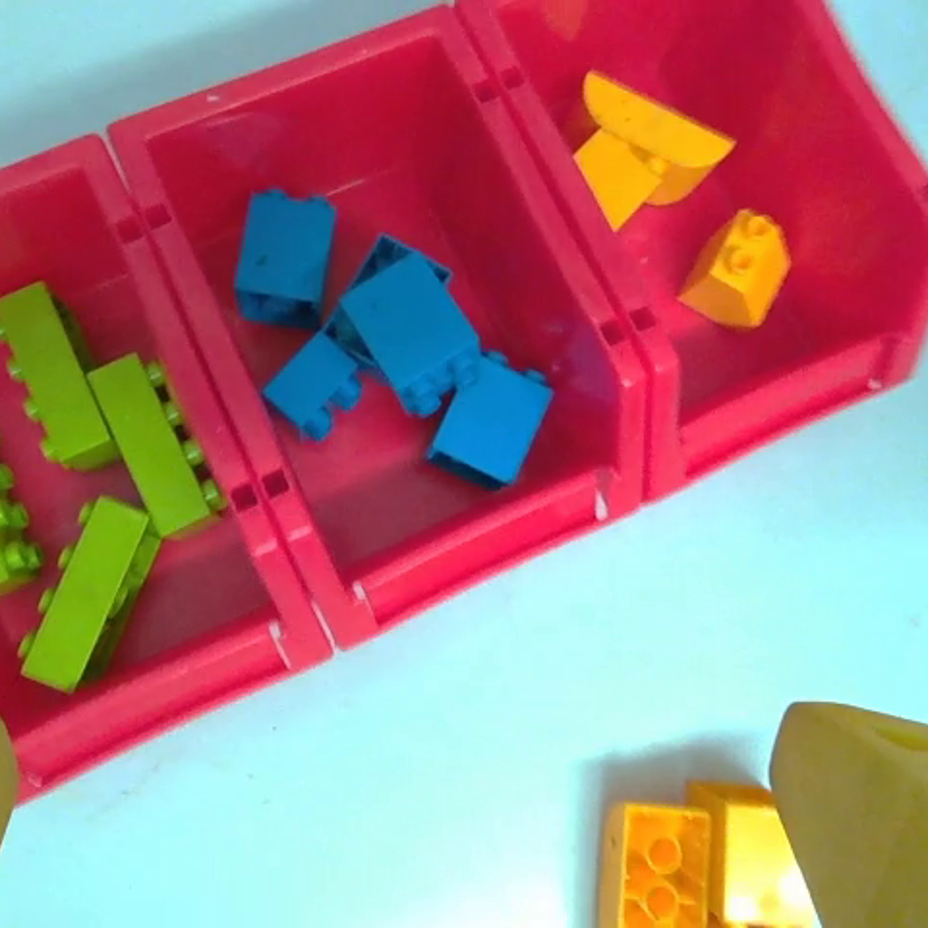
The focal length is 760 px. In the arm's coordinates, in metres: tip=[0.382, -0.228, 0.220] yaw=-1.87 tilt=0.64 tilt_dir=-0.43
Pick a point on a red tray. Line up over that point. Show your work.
Red tray: pixel (277, 507)
Going straight down, the gripper lands at: (344, 657)
Error right in the image ≈ -0.020 m
Error up in the image ≈ 0.045 m
Image right, in the arm's axes = (cos(yaw), sin(yaw)) = (cos(-1.87), sin(-1.87)) = (-0.295, -0.956)
Image up, in the arm's axes = (-sin(yaw), cos(yaw)) = (0.956, -0.295)
Move = error right × image right + error up × image up = -0.020 × (-0.295, -0.956) + 0.045 × (0.956, -0.295) = (0.049, 0.006) m
Goal = tip + move = (0.382, -0.228) + (0.049, 0.006) = (0.431, -0.222) m
Length of the move = √(0.049² + 0.006²) = 0.049 m
Lined up already (within 0.02 m)? 0.049 ≥ 0.02, so no
